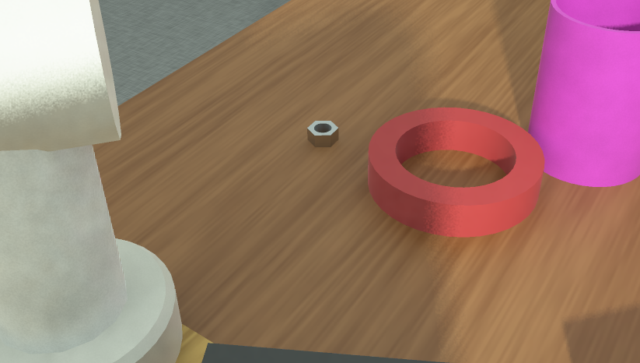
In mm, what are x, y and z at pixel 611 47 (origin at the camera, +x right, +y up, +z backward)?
(166, 76, -420)

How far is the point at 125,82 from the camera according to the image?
2.075m

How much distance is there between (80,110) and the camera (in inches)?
10.07

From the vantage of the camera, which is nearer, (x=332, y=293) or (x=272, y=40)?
(x=332, y=293)

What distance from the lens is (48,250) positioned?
0.973 feet

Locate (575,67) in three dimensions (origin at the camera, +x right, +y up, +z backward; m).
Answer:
(0.152, 0.068, -0.438)

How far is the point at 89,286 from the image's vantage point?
319 millimetres

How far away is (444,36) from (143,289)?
40.4 cm

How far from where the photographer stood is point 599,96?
0.439 m

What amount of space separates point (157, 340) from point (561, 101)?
0.923ft

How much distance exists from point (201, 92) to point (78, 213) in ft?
0.980

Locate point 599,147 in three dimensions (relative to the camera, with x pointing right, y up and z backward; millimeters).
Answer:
(174, 21, -458)

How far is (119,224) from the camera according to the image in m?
0.455

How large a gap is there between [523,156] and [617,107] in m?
0.062

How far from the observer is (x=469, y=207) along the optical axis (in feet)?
1.394

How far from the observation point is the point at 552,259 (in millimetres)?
421

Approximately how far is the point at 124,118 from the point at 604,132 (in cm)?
34.0

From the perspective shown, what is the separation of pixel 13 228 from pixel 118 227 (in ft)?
0.552

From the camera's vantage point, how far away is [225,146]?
522 millimetres
